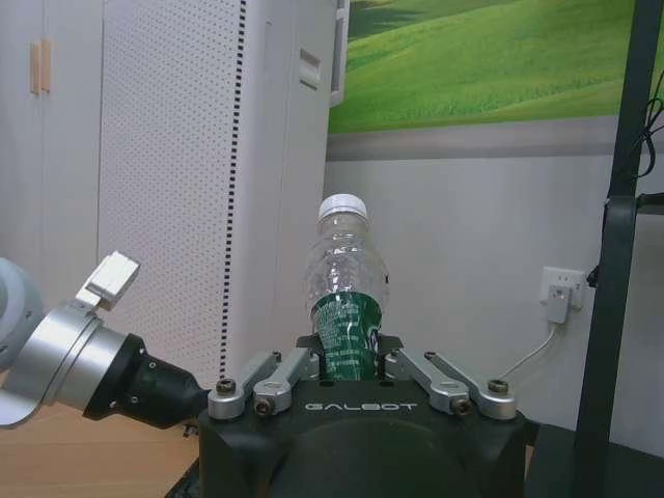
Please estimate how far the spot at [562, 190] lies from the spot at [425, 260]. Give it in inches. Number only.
14.6
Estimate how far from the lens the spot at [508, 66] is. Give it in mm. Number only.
976
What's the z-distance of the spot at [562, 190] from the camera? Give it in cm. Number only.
91.9
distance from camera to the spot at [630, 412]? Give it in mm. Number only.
860
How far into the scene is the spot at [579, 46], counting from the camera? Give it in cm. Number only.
89.0
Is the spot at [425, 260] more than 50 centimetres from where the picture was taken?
yes
